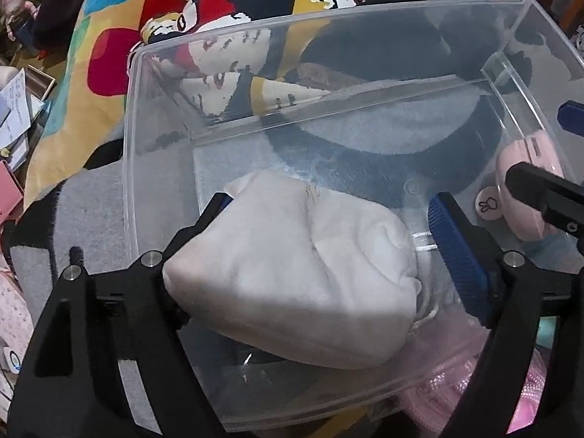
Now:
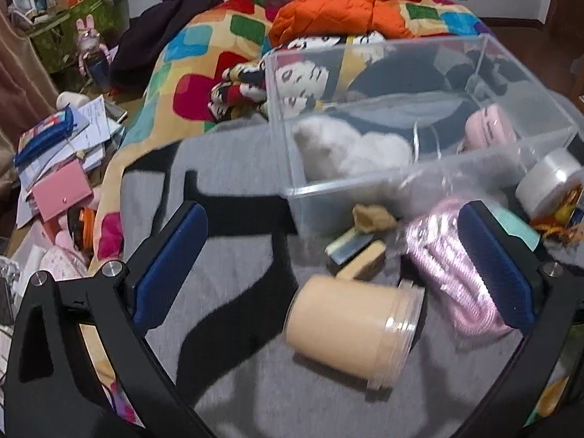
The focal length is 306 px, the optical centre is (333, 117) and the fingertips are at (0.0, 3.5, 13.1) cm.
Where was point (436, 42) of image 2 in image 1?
[447, 4]
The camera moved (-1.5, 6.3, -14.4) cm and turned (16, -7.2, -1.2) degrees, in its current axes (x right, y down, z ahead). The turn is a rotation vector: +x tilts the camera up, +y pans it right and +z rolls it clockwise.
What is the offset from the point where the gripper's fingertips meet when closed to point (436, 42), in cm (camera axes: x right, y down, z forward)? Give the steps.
In image 1: (447, 4)
Lens distortion: large, but it mostly cancels out here
With the camera's turn undone = (447, 4) rotated by (-16, 7.2, 1.2) degrees = (486, 93)
Disparity in y = 93 - 42 = 51 px
Pixels from centre = 93 - 117 = -24 px
Depth = (focal length * move down - pixels from centre * move ahead) / disparity = (306 * 6.3 - (-24) * (-14.4)) / 51 = (1927.8 - 345.6) / 51 = 1582.2 / 51 = 31.0 cm
Right of the camera ~ 11.1 cm
Down from the camera ~ -8.1 cm
Offset = (right, down, depth) - fingertips = (11.1, -8.1, 31.0) - (0.0, 3.5, 13.1) = (11.1, -11.6, 17.9) cm
If I closed now, would that point be between the fingertips? no
